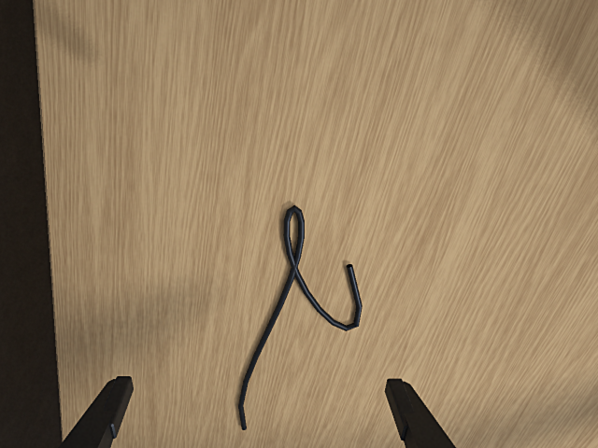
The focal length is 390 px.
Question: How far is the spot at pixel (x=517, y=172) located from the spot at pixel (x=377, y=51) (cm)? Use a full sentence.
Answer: The distance separating the spot at pixel (x=517, y=172) and the spot at pixel (x=377, y=51) is roughly 11.3 cm.

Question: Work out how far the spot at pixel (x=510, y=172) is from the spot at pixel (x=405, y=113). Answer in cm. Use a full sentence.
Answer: The distance separating the spot at pixel (x=510, y=172) and the spot at pixel (x=405, y=113) is roughly 7.7 cm.

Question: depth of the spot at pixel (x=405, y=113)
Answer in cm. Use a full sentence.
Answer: The estimated depth of the spot at pixel (x=405, y=113) from the camera is 22.8 cm.

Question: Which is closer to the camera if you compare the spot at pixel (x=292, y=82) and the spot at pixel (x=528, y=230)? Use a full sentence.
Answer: Of the spot at pixel (x=292, y=82) and the spot at pixel (x=528, y=230), the one in front from the camera's view is the spot at pixel (x=292, y=82).

